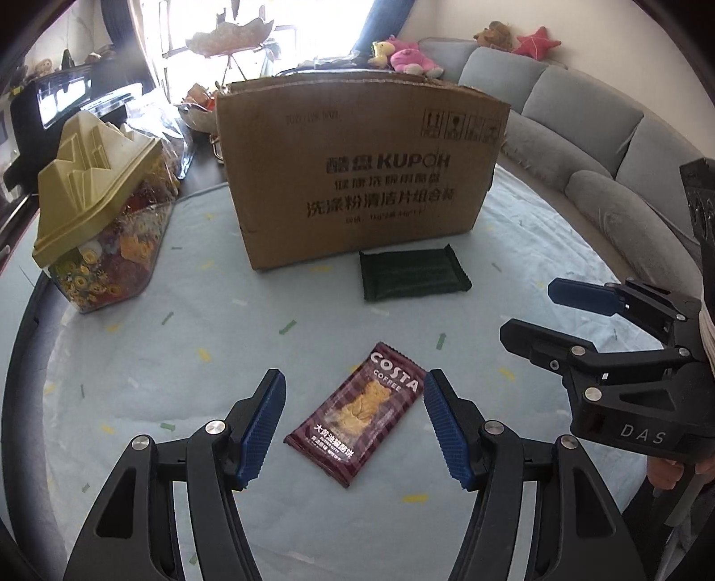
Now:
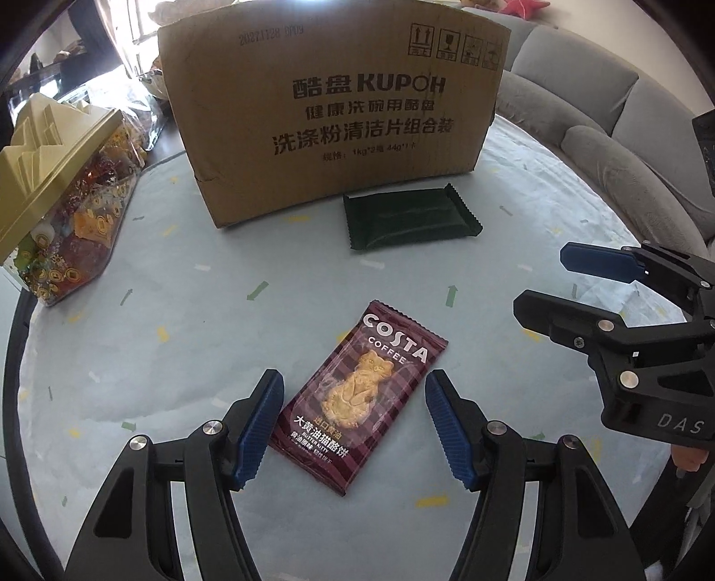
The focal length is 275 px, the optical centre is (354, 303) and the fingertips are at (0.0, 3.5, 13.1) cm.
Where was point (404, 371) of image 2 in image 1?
[399, 396]
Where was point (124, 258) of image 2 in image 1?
[164, 284]
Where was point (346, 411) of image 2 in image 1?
[353, 423]
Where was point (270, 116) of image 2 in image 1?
[306, 186]
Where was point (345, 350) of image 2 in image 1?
[355, 379]
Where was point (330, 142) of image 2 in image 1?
[352, 209]
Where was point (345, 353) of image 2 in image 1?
[355, 381]
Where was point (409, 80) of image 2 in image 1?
[419, 158]
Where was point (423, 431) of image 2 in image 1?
[412, 442]
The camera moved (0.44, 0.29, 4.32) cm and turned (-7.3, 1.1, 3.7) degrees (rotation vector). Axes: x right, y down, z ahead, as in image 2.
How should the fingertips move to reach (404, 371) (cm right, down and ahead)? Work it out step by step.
Match in image 1: (399, 396)
Lens distortion: too large to triangulate
Depth by eye ≈ 12.5 cm
Right of the camera ≈ 2.4 cm
Down from the camera ≈ 3.2 cm
From the fingertips = (right, down, depth) - fingertips = (2.4, 3.2, 12.5) - (0.0, 3.5, 13.1) = (2.4, -0.3, -0.6) cm
Is that point where the fingertips would close? maybe
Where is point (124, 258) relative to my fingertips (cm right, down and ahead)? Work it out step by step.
Match in image 1: (164, 284)
Lens distortion: too large to triangulate
Depth by eye ≈ 17.0 cm
Right of the camera ≈ -19.5 cm
Down from the camera ≈ -3.8 cm
From the fingertips = (right, down, depth) - fingertips = (-19.5, -3.8, 17.0) - (0.0, 3.5, 13.1) = (-19.5, -7.3, 3.9) cm
Is that point where the fingertips would close? no
